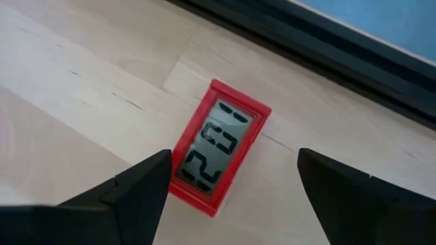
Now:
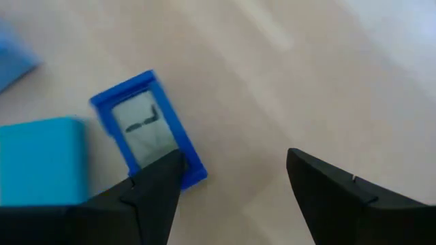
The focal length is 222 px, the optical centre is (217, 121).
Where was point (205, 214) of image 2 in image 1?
out of view
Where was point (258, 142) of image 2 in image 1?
out of view
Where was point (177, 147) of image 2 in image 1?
moved
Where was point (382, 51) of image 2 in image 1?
[254, 233]
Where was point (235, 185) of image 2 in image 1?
out of view
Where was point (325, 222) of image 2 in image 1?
on the gripper
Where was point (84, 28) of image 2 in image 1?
out of view
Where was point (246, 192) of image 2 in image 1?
out of view
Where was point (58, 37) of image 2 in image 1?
out of view
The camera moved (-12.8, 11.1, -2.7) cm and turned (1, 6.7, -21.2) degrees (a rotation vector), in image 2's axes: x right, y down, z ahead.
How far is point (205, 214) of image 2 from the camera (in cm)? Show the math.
Same point in image 1: out of view, so can't triangulate
Estimated depth ≈ 12.1 cm
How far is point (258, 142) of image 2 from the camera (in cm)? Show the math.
Same point in image 1: out of view, so can't triangulate
Estimated depth ≈ 13.0 cm
